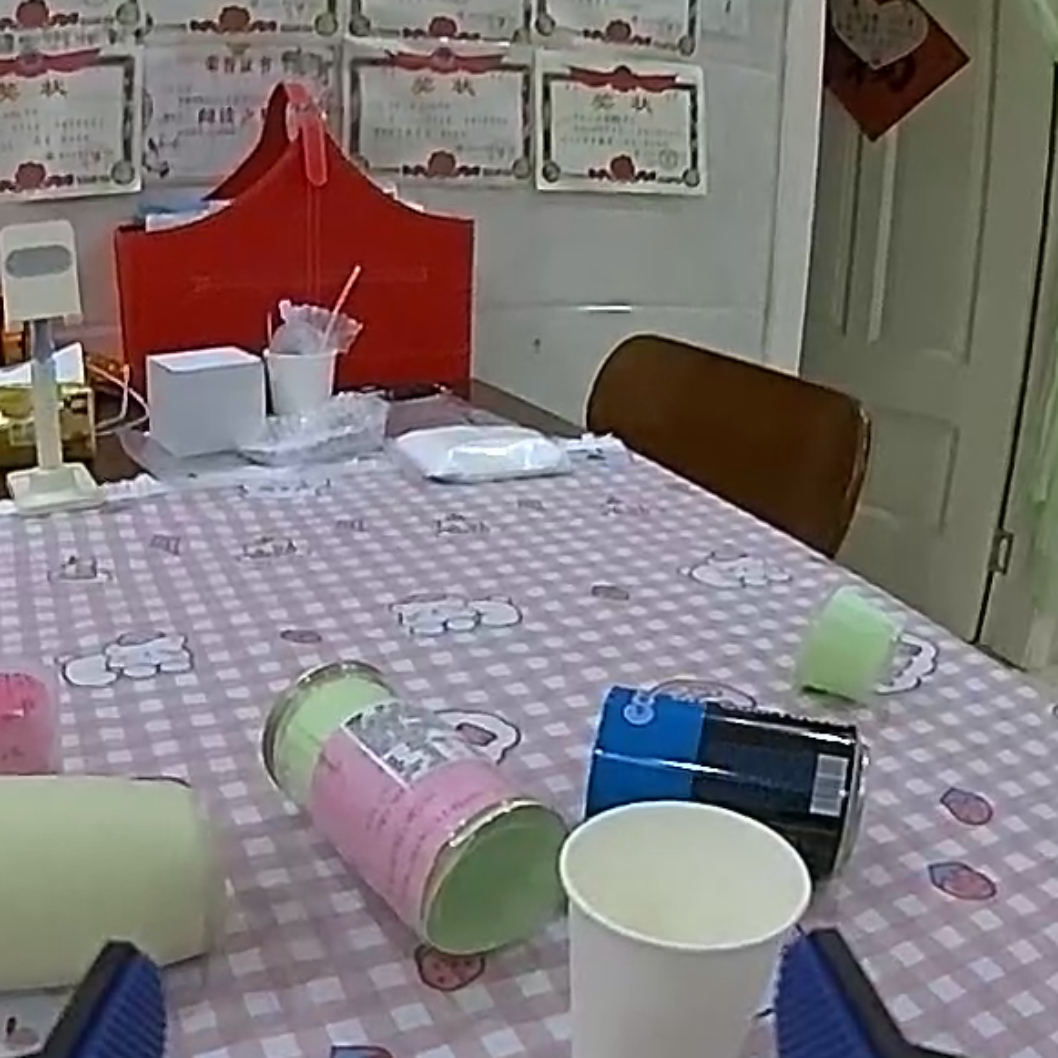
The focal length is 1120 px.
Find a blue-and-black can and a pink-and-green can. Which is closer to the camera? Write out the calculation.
Blue-and-black can: pixel (731, 767), depth ≈ 44.0 cm
Pink-and-green can: pixel (412, 809), depth ≈ 39.8 cm
Depths: 39.8 < 44.0
Answer: pink-and-green can
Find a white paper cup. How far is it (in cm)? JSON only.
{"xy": [676, 964], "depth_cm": 29.6}
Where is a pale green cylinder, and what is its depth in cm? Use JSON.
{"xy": [66, 882], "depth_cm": 35.3}
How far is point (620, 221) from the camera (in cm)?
155.8
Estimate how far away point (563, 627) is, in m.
0.694
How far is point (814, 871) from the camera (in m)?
0.445
